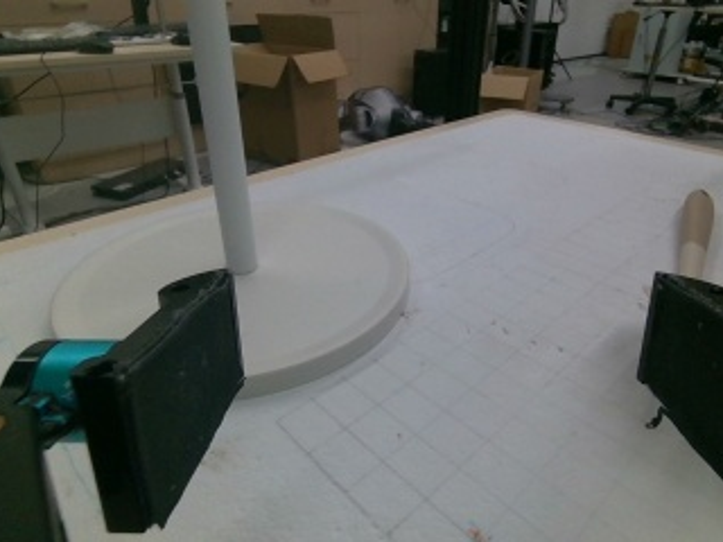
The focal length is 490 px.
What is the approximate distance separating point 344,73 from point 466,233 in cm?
210.0

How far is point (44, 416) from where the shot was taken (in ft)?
0.224

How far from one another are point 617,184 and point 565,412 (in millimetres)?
326

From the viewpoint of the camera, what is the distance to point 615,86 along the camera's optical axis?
13.856 ft

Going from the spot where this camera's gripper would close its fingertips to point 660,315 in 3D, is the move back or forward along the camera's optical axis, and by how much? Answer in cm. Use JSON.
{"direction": "back", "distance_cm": 2.3}

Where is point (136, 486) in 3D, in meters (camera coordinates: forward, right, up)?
(0.066, -0.029, -0.028)

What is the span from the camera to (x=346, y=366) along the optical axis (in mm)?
249

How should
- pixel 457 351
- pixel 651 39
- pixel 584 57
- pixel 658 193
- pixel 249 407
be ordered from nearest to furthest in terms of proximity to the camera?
pixel 249 407, pixel 457 351, pixel 658 193, pixel 651 39, pixel 584 57

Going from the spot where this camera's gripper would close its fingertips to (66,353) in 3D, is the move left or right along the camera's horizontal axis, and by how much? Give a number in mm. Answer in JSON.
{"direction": "left", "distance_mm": 61}

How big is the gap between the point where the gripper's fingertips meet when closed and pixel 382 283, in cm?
18.4

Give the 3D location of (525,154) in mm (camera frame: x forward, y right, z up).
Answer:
(543, 185, 131)

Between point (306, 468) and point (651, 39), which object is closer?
point (306, 468)

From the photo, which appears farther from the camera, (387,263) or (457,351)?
(387,263)

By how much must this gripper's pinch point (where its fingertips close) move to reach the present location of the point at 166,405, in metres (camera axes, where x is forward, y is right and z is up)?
(-0.041, -0.044, -0.012)

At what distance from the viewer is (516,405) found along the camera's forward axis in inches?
8.75

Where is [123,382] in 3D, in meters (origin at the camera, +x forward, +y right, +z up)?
(0.063, -0.030, -0.014)

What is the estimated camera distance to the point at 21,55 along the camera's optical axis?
51.36 inches

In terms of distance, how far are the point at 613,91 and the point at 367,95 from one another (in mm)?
2675

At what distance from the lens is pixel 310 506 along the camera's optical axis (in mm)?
183

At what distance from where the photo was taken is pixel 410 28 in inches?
128.60

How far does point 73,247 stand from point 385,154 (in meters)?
0.316

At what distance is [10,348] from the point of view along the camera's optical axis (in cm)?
26.9

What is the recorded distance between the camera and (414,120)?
8.388 feet

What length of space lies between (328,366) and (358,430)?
0.130 feet

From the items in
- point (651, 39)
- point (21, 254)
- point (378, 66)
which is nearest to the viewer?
point (21, 254)

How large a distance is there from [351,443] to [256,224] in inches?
8.07

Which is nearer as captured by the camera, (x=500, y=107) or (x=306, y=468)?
(x=306, y=468)
